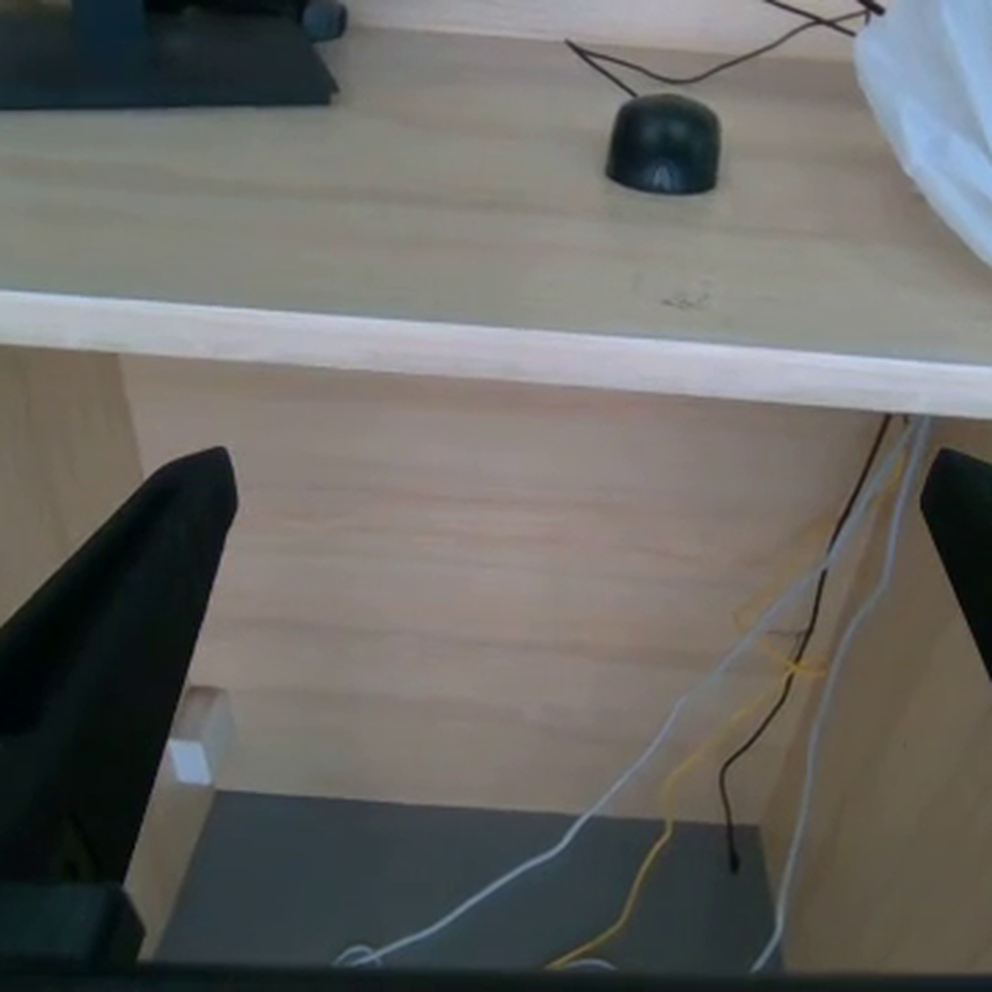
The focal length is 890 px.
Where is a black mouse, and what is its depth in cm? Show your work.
Location: (665, 150)
Endpoints: (611, 135), (717, 152)
Span in the image = sqrt((717 - 611)^2 + (152 - 135)^2) = 107 px
True span ≈ 4.7 cm
Distance = focal length * true span / span in the image = 890 * 4.7 / 107 = 39.1 cm
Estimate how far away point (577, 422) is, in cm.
76.5
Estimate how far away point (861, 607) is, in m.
0.836
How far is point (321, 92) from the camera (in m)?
0.427
